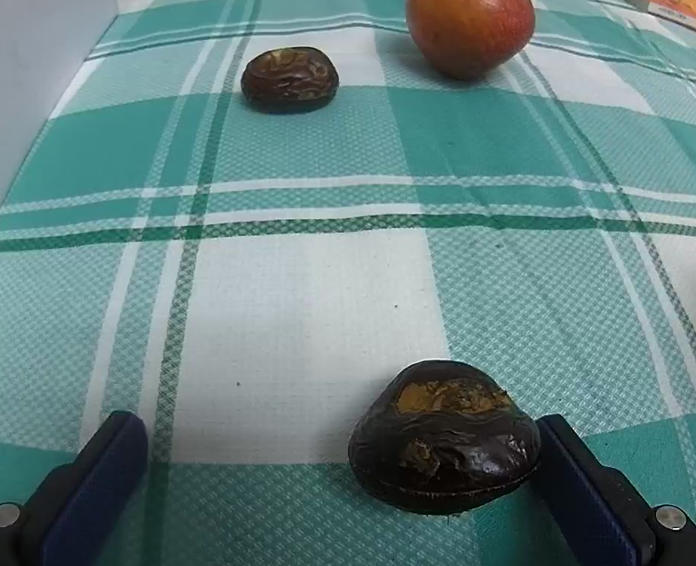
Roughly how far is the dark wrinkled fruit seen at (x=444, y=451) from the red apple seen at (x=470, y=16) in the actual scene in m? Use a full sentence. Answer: The distance separating the dark wrinkled fruit seen at (x=444, y=451) and the red apple seen at (x=470, y=16) is roughly 0.185 meters.
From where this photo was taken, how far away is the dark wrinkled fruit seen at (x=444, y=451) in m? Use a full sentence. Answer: The z-distance from the camera to the dark wrinkled fruit seen at (x=444, y=451) is 0.083 meters.
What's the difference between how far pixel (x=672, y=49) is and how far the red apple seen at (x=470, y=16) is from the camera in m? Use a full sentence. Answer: The distance from the camera to pixel (x=672, y=49) minus the distance to the red apple seen at (x=470, y=16) comes out to 0.131 meters.
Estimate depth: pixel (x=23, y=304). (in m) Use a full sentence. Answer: The distance from the camera to pixel (x=23, y=304) is 0.132 meters.
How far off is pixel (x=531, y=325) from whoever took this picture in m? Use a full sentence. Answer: From the viewpoint of this photo, pixel (x=531, y=325) is 0.131 meters away.
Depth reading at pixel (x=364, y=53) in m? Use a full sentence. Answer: Seen from the camera, pixel (x=364, y=53) lies at a depth of 0.235 meters.
